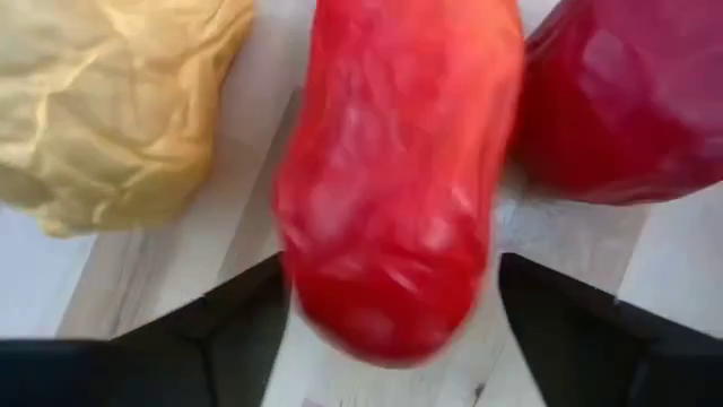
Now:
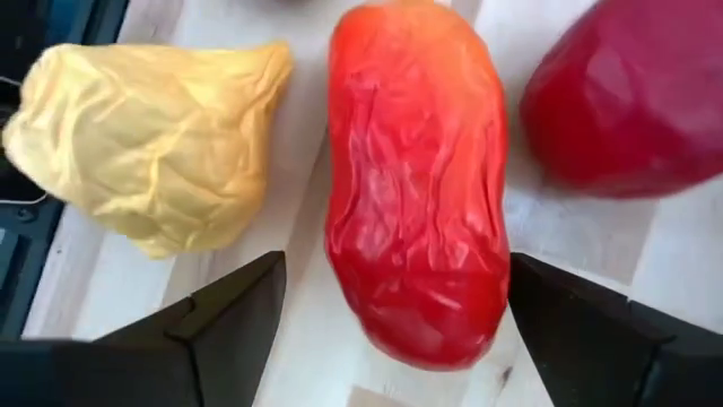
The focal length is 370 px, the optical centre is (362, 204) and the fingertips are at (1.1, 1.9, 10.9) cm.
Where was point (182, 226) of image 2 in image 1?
[85, 193]
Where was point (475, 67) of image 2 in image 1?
[497, 5]
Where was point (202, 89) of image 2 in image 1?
[126, 17]
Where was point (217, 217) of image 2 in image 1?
[137, 185]
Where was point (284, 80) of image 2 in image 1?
[243, 27]
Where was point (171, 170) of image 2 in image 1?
[69, 114]
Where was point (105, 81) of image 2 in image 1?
out of view
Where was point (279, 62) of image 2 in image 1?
[238, 4]
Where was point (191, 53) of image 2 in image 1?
out of view
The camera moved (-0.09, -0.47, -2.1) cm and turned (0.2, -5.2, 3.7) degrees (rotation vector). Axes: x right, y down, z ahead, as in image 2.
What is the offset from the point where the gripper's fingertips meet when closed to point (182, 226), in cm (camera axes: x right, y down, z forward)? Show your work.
In image 1: (85, 193)
Lens distortion: small
Without the rotation = (85, 193) rotated by (-0.2, 5.2, -3.7) degrees = (134, 211)
Parallax in x = 134 - 182 = -48 px
Pixels from centre = 134 - 362 = -228 px
Depth = (focal length * move right - pixels from centre * move ahead) / parallax = (370 * (-0.09) - (-228) * (-2.1)) / (-48) = (-33.3 - 478.8) / (-48) = -512.1 / (-48) = 10.7 cm
Right of the camera = (x - centre x) * depth / focal length = (182 - 362) * 10.7 / 370 = -5.2 cm
Down from the camera = (y - centre y) * depth / focal length = (226 - 204) * 10.7 / 370 = 0.6 cm
Offset = (right, down, depth) - fingertips = (-5.2, 0.6, 10.7) - (1.1, 1.9, 10.9) = (-6.3, -1.3, -0.2) cm
Is that point where the fingertips would close? no
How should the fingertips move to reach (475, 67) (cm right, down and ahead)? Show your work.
In image 1: (497, 5)
Lens distortion: small
Without the rotation = (497, 5) rotated by (-0.2, 5.2, -3.7) degrees = (522, -10)
Parallax in y = -10 - 67 = -77 px
Pixels from centre = -10 - 204 = -214 px
Depth = (focal length * move down - pixels from centre * move ahead) / parallax = (370 * (-0.47) - (-214) * (-2.1)) / (-77) = (-173.9 - 449.4) / (-77) = -623.3 / (-77) = 8.1 cm
Right of the camera = (x - centre x) * depth / focal length = (475 - 362) * 8.1 / 370 = 2.5 cm
Down from the camera = (y - centre y) * depth / focal length = (67 - 204) * 8.1 / 370 = -3.0 cm
Offset = (right, down, depth) - fingertips = (2.5, -3.0, 8.1) - (1.1, 1.9, 10.9) = (1.4, -4.9, -2.8) cm
Is that point where the fingertips would close? no
